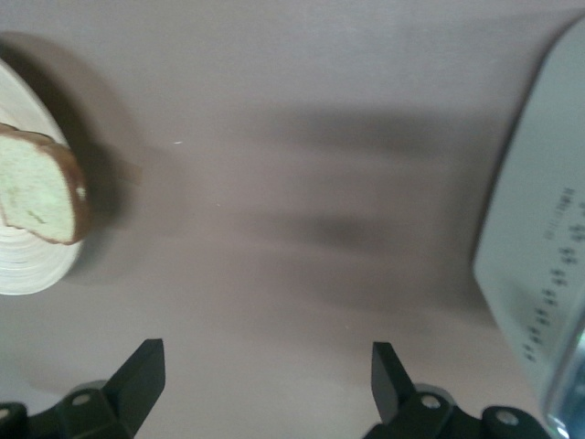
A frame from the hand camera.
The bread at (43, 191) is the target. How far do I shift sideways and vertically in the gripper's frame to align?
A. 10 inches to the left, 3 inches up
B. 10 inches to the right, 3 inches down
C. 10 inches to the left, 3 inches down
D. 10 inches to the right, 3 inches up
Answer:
A. 10 inches to the left, 3 inches up
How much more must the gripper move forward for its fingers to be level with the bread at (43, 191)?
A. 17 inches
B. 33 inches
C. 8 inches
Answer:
C. 8 inches
